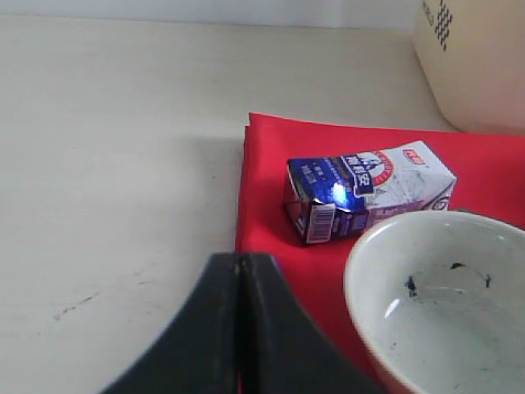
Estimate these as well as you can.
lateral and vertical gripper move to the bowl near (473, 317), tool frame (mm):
right: 131, then down: 126
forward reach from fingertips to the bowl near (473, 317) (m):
0.16
